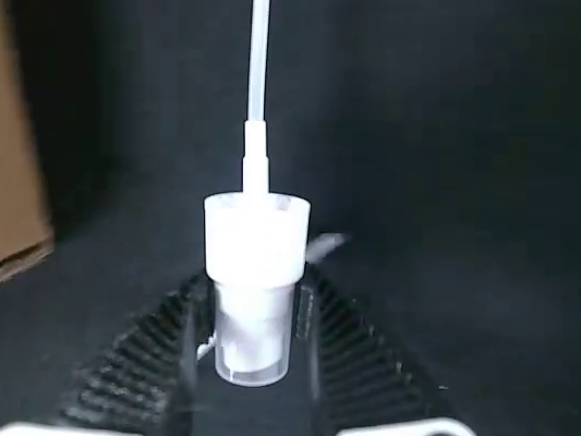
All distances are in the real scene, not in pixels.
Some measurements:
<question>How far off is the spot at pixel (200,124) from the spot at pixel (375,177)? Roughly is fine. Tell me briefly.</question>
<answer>Roughly 54 millimetres in a straight line.</answer>
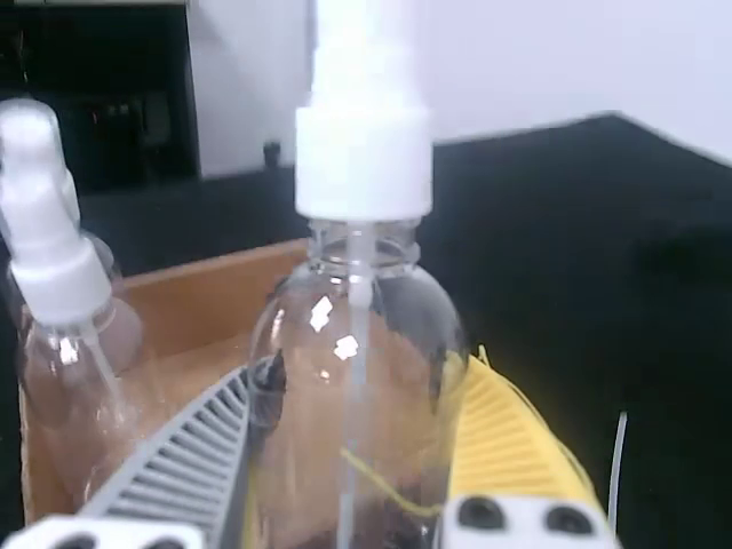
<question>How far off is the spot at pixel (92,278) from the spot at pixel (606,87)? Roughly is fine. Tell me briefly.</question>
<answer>Roughly 749 millimetres in a straight line.</answer>
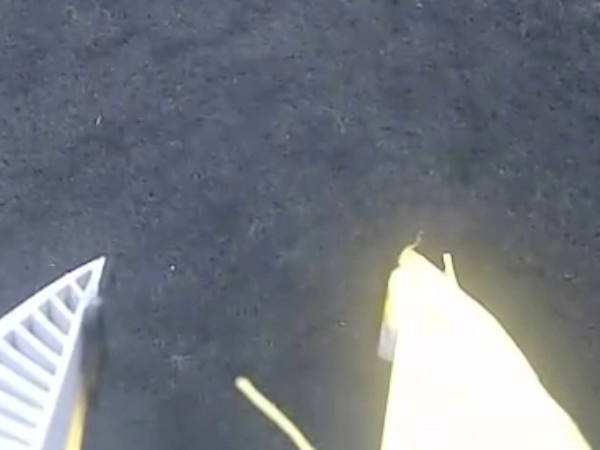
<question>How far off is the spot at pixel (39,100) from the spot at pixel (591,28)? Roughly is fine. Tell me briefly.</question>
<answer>Roughly 188 millimetres in a straight line.</answer>
